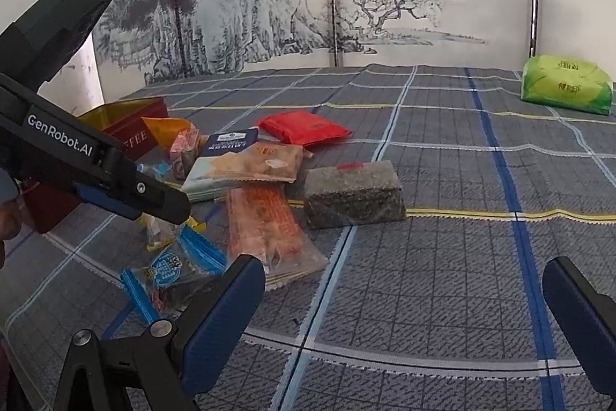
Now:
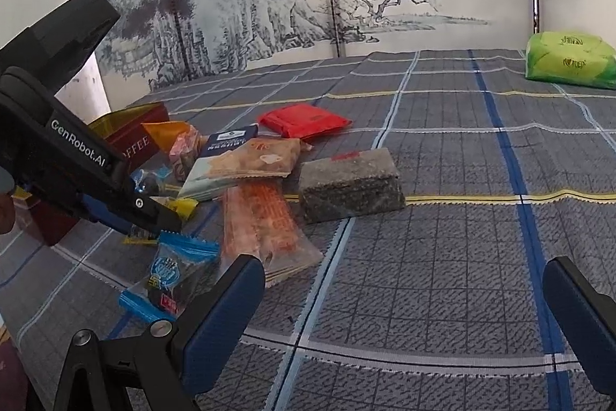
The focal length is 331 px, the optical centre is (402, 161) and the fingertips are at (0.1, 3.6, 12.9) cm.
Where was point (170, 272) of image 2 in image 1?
[172, 270]
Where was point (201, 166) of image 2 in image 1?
[202, 165]
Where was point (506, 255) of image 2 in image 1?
[502, 267]
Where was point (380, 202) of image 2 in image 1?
[382, 212]
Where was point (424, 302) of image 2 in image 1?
[426, 308]
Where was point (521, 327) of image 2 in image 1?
[517, 334]
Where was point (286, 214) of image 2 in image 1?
[291, 219]
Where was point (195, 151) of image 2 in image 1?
[196, 150]
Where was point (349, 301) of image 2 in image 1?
[354, 306]
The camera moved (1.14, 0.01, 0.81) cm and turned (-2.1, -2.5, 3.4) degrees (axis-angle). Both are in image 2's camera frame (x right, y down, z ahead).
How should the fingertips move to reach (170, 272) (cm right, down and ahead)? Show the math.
Same point in image 1: (172, 270)
Lens distortion: too large to triangulate
Estimated depth ≈ 12.9 cm
Right of the camera ≈ -11.6 cm
Down from the camera ≈ 5.6 cm
Offset = (right, down, depth) − fingertips = (-11.6, 5.6, 12.9) − (0.1, 3.6, 12.9) = (-11.7, 2.0, 0.0) cm
Between the fingers? no
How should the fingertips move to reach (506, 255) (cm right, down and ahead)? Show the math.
Same point in image 1: (502, 267)
Lens distortion: small
Without the rotation = (502, 267) rotated by (2.1, 2.5, -3.4) degrees = (523, 249)
Shift in x = 523 − 506 = 17 px
Pixels from centre = 523 − 402 = 121 px
Depth = (focal length × move right − pixels from centre × move ahead) / shift = (331 × 1.14 − 121 × 0.81) / 17 = (377.34 − 98.01) / 17 = 279.33 / 17 = 16.4 cm
Right of the camera ≈ 5.5 cm
Down from the camera ≈ 5.0 cm
Offset = (right, down, depth) − fingertips = (5.5, 5.0, 16.4) − (0.1, 3.6, 12.9) = (5.4, 1.4, 3.5) cm
Between the fingers? no
